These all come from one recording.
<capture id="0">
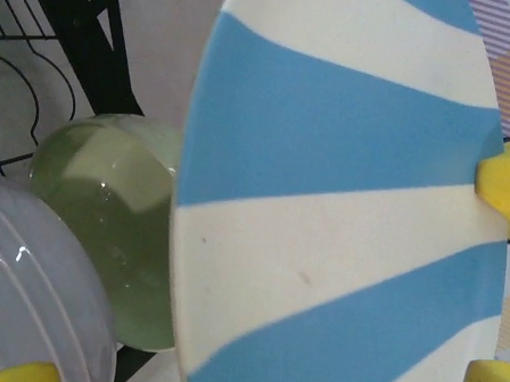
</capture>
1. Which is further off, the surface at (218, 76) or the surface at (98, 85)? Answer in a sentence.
Comparing the surface at (218, 76) with the surface at (98, 85), the object at greater depth is the surface at (98, 85).
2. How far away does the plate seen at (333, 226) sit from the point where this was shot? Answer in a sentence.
By my estimate, the plate seen at (333, 226) is 113mm from the camera.
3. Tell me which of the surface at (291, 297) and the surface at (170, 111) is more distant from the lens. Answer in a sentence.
Of the surface at (291, 297) and the surface at (170, 111), the one sitting further away is the surface at (170, 111).
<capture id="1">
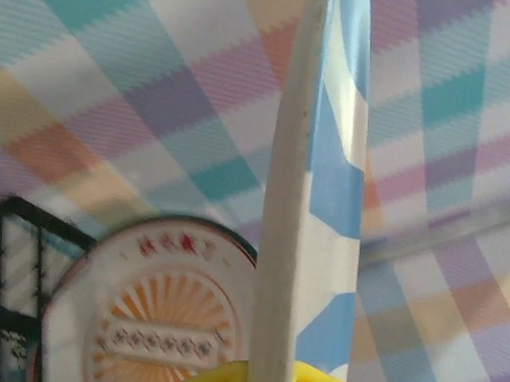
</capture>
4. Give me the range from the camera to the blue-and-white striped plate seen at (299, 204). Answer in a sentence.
Seen from the camera, the blue-and-white striped plate seen at (299, 204) lies at a depth of 66mm.
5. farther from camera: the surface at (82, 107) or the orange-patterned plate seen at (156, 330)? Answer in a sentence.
Given the surface at (82, 107) and the orange-patterned plate seen at (156, 330), the farther one from the lens is the surface at (82, 107).
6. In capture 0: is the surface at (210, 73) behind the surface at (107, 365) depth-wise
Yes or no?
no
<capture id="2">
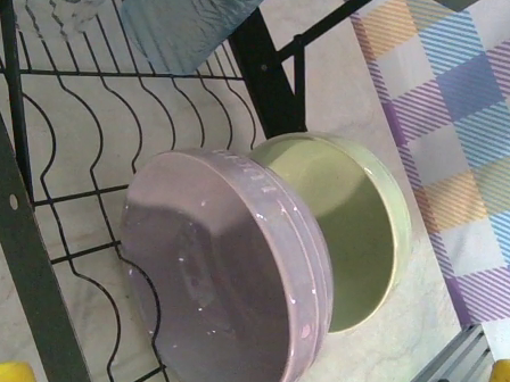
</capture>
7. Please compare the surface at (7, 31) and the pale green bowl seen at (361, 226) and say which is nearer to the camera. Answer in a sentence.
The surface at (7, 31) and the pale green bowl seen at (361, 226) differ in depth, and the closer of them is the surface at (7, 31).
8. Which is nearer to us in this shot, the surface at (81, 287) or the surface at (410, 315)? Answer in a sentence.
Between the surface at (81, 287) and the surface at (410, 315), the lens is nearest to the surface at (81, 287).
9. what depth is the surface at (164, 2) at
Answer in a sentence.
The distance between the lens and the surface at (164, 2) is 358mm.
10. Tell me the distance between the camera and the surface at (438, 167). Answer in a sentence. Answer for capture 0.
The estimated depth of the surface at (438, 167) from the camera is 173mm.
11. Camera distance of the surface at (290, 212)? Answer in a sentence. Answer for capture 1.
Looking through the camera, the surface at (290, 212) is about 66mm away.
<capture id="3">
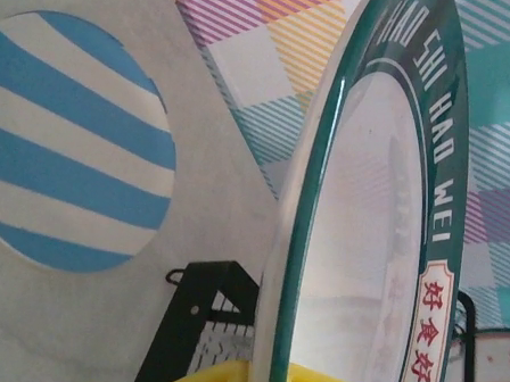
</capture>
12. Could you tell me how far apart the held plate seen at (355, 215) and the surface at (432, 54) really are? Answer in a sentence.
The distance from the held plate seen at (355, 215) to the surface at (432, 54) is 65mm.
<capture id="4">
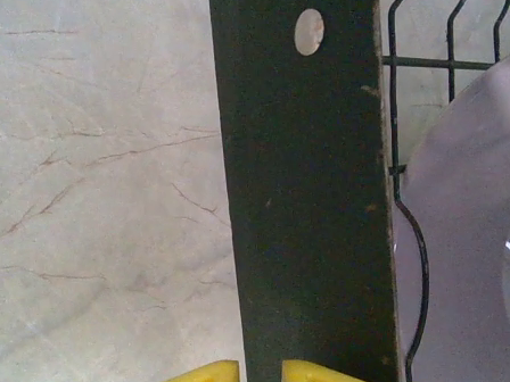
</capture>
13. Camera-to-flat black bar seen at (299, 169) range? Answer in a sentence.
The range from the camera to the flat black bar seen at (299, 169) is 97mm.
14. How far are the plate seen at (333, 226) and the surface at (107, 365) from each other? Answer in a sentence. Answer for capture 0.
The distance separating the plate seen at (333, 226) and the surface at (107, 365) is roughly 126mm.
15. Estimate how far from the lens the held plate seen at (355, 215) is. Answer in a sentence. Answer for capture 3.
The held plate seen at (355, 215) has a depth from the camera of 165mm.
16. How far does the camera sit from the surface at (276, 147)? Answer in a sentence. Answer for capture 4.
Looking through the camera, the surface at (276, 147) is about 104mm away.
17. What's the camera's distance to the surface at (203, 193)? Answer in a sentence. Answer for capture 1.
The camera depth at the surface at (203, 193) is 715mm.
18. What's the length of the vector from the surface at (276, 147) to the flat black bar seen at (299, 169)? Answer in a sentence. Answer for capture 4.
The distance separating the surface at (276, 147) and the flat black bar seen at (299, 169) is roughly 10mm.
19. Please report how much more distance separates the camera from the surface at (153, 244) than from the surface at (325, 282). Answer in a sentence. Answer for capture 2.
The camera's distance to the surface at (153, 244) is greater than its distance to the surface at (325, 282) by 90mm.
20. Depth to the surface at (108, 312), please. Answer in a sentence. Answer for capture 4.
The camera depth at the surface at (108, 312) is 121mm.
